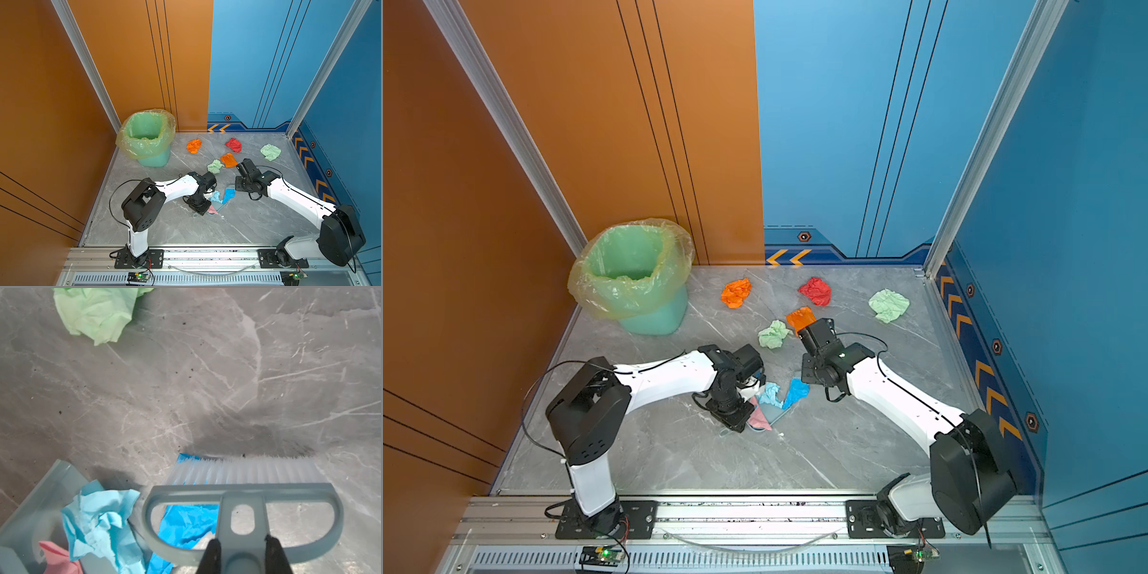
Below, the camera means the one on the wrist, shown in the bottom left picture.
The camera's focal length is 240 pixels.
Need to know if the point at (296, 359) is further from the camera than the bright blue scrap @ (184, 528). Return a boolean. false
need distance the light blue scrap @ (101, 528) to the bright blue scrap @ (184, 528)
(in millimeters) approx. 62 mm
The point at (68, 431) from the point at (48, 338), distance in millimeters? approx. 80 mm
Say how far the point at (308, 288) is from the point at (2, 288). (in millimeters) approx. 276 mm
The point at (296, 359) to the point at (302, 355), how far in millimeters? approx. 5 mm
